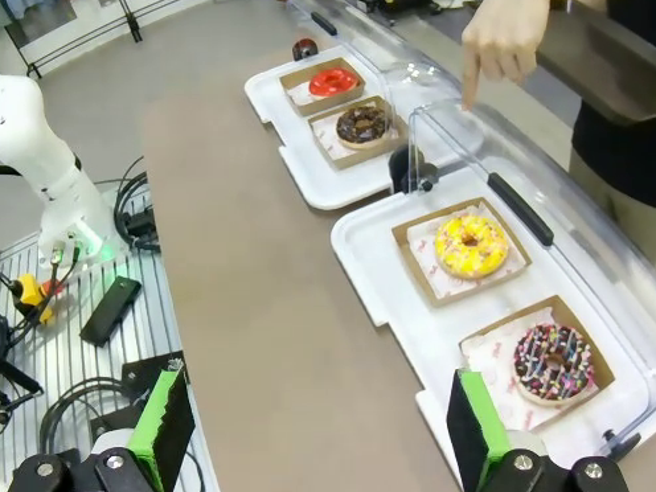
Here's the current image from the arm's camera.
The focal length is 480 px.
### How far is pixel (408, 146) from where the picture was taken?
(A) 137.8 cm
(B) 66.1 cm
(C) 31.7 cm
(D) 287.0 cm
(B) 66.1 cm

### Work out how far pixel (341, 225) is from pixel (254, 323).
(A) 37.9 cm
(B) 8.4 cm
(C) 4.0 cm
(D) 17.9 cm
(D) 17.9 cm

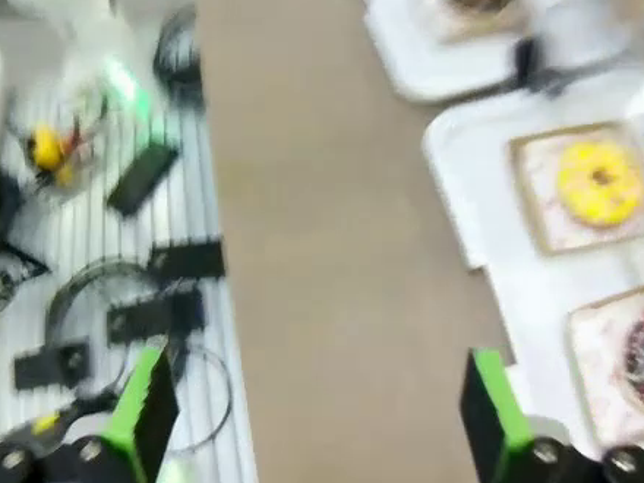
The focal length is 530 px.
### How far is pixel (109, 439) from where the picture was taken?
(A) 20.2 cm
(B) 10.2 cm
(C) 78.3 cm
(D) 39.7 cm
(B) 10.2 cm

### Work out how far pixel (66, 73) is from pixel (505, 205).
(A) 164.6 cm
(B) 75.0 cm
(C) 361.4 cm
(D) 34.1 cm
(B) 75.0 cm

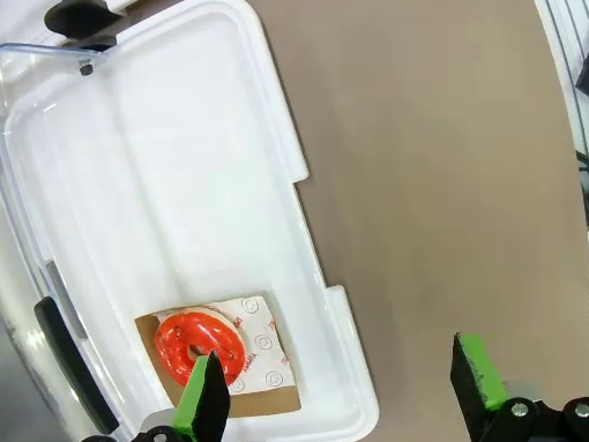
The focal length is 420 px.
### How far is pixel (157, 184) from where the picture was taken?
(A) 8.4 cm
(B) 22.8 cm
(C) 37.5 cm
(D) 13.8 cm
(C) 37.5 cm

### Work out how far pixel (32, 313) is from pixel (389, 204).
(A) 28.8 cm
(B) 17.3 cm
(A) 28.8 cm

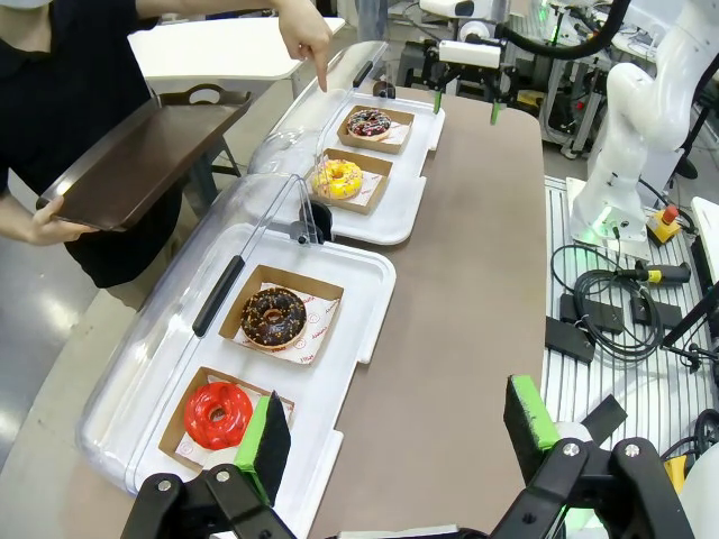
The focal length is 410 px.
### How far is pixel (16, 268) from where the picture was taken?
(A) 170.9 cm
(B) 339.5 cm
(A) 170.9 cm

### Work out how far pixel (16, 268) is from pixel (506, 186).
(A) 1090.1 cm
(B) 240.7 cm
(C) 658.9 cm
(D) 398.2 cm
(B) 240.7 cm

